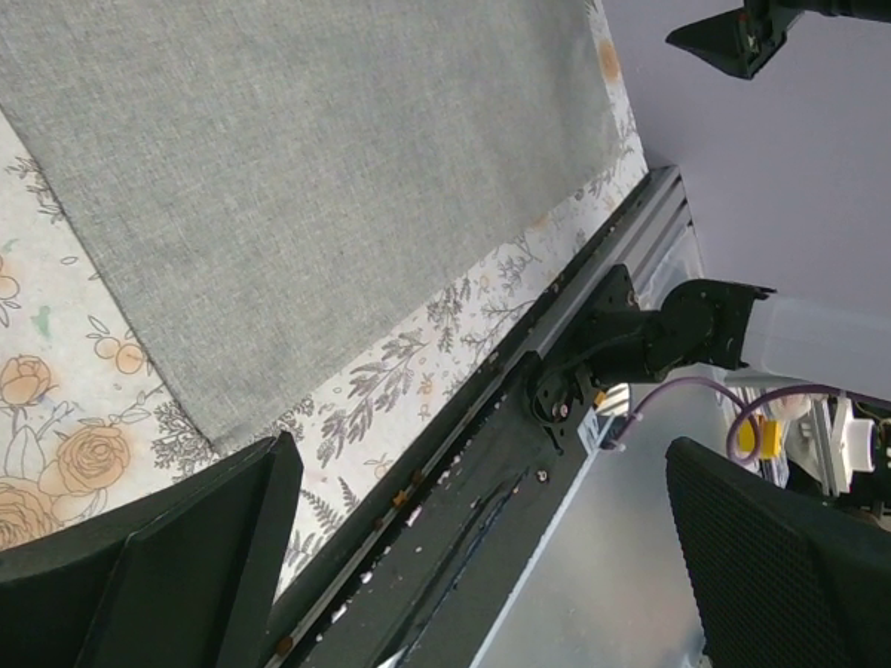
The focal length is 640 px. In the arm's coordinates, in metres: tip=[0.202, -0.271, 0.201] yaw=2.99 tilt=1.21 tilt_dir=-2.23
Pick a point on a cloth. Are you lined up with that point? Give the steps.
Cloth: pixel (268, 137)
Going straight down, the gripper lands at: (122, 430)
Error right in the picture ≈ 0.061 m
Error up in the picture ≈ 0.147 m
Picture right, in the arm's axes = (cos(yaw), sin(yaw)) = (cos(2.99), sin(2.99)) = (-0.989, 0.151)
Picture up, in the arm's axes = (-sin(yaw), cos(yaw)) = (-0.151, -0.989)
Move = error right · picture right + error up · picture up = 0.061 · (-0.989, 0.151) + 0.147 · (-0.151, -0.989) = (-0.083, -0.136) m
Goal = tip + move = (0.202, -0.271) + (-0.083, -0.136) = (0.119, -0.407) m
Distance to move = √((-0.083)² + (-0.136)²) = 0.159 m
Lined up (within 0.02 m)? 0.159 ≥ 0.02, so no
